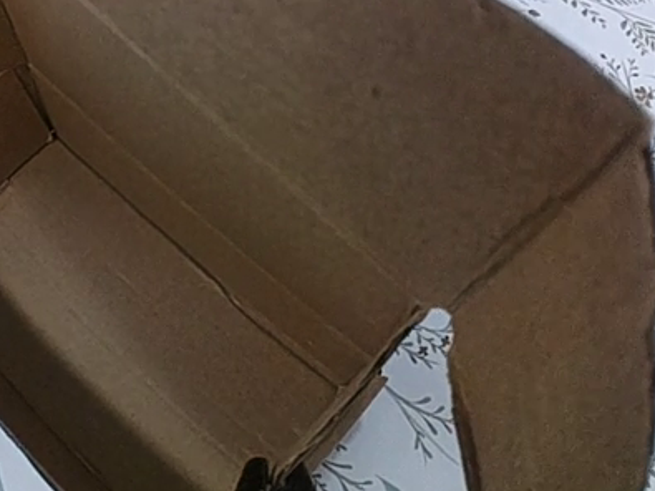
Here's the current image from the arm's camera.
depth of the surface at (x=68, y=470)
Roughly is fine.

178 millimeters

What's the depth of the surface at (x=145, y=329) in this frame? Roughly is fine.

203 millimeters

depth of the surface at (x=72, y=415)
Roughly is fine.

191 millimeters

